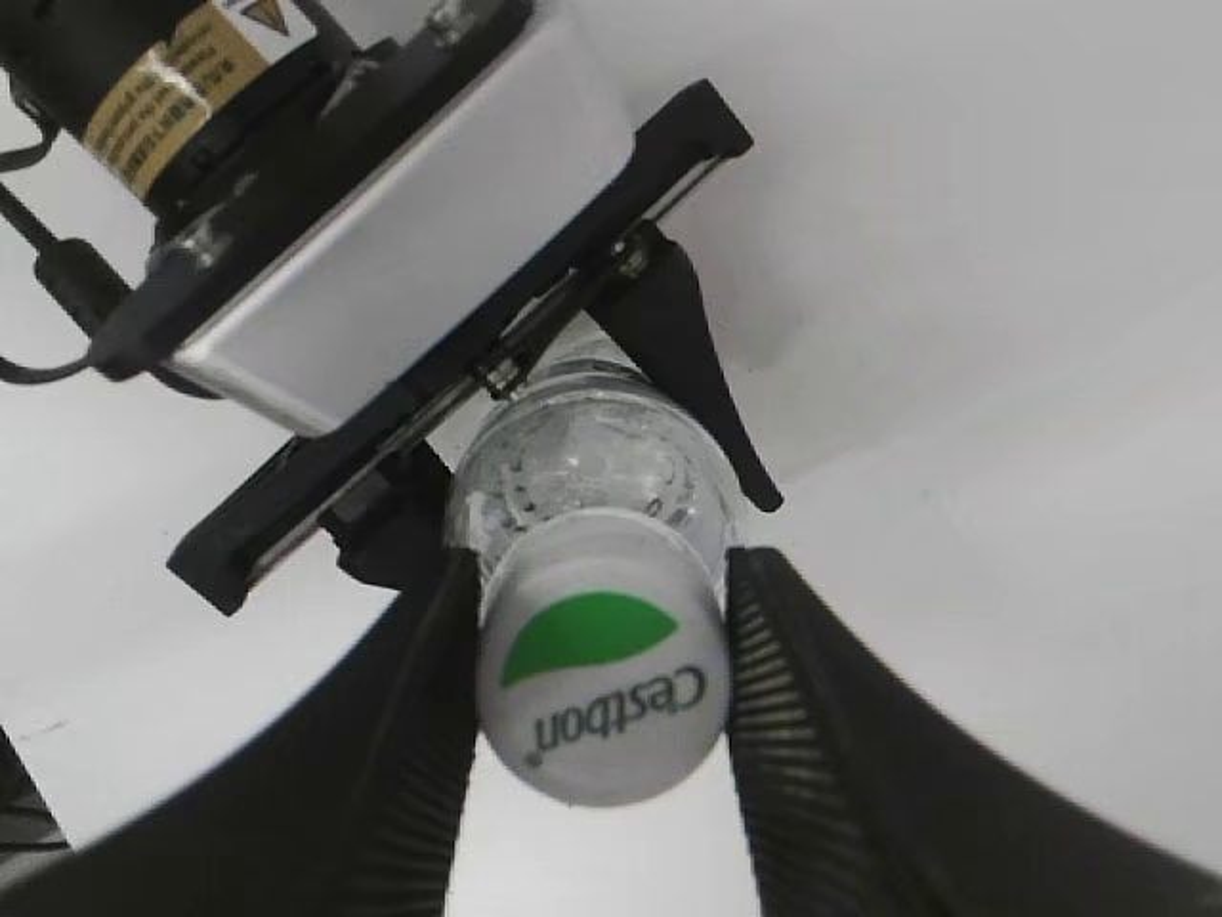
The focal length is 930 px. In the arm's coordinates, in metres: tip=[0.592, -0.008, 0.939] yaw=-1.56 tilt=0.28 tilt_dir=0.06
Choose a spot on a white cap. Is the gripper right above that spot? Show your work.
White cap: at (602, 660)
Spot straight below the gripper: (607, 620)
Gap right in the picture ≈ -0.001 m
Gap up in the picture ≈ 0.002 m
Picture right, in the arm's axes = (cos(yaw), sin(yaw)) = (cos(-1.56), sin(-1.56)) = (0.011, -1.000)
Picture up, in the arm's axes = (-sin(yaw), cos(yaw)) = (1.000, 0.011)
Move = gap right × picture right + gap up × picture up = -0.001 × (0.011, -1.000) + 0.002 × (1.000, 0.011) = (0.002, 0.001) m
Target = tip + move = (0.592, -0.008) + (0.002, 0.001) = (0.594, -0.007) m
Distance to move = √(0.002² + 0.001²) = 0.002 m
Lined up (within 0.02 m)? 0.002 < 0.02, so yes
